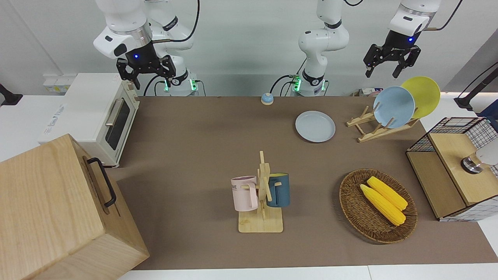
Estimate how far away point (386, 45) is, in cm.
69.7
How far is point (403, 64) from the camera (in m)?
0.740
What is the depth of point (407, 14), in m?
0.607
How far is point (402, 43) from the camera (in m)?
0.661
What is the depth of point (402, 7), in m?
0.619
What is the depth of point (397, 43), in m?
0.669
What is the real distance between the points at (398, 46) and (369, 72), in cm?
10.8
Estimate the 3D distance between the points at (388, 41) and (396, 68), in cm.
12.5
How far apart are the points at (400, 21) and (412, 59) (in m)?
0.179
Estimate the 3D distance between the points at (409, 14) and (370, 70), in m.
0.180
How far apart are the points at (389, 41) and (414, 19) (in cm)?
8.9
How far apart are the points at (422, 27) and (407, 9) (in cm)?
6.1
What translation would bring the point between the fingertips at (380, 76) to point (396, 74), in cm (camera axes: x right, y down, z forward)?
4.3, -0.2, -1.3
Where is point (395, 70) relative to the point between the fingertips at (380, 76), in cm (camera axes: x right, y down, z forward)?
4.4, -1.5, -1.0
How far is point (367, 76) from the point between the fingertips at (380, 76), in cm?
5.0
